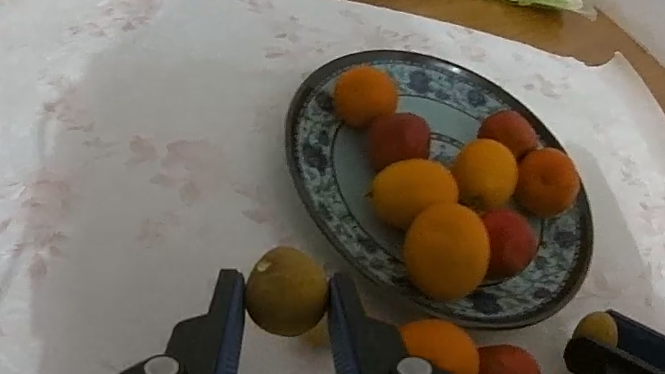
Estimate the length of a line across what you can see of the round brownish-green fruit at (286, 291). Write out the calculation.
Real span ≈ 2.6 cm
Edges: (286, 246), (286, 337)
Span in pixels = 337 - 246 = 91 px
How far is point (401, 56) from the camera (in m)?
0.261
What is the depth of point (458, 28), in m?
0.349
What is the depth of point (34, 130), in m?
0.199
